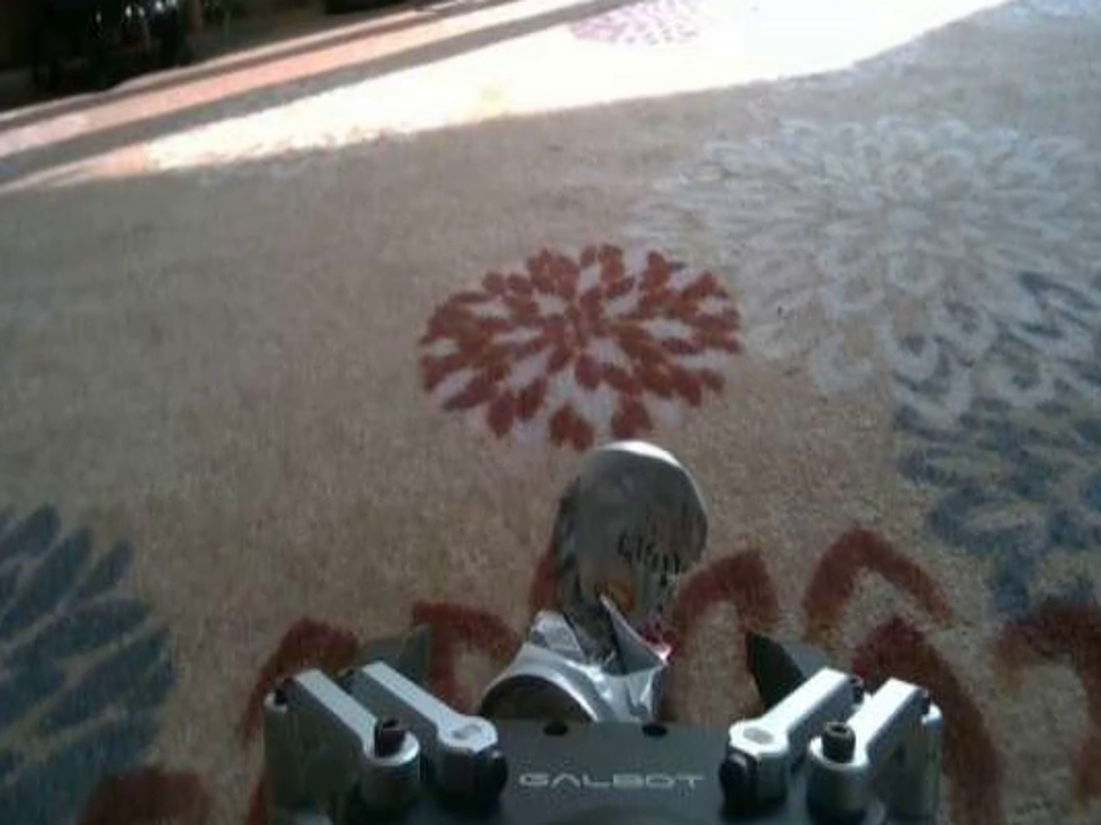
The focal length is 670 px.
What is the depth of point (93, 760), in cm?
24.6
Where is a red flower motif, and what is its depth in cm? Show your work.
Position in the image: (573, 350)
Edges: (420, 365), (735, 333)
Span in the image = √((735 − 420)² + (365 − 333)²) = 317 px
Physical span ≈ 19.5 cm
Distance from the camera = focal length × physical span ÷ span in the image = 670 × 19.5 ÷ 317 = 41.2 cm
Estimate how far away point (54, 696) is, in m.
0.268
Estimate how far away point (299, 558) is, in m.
0.308
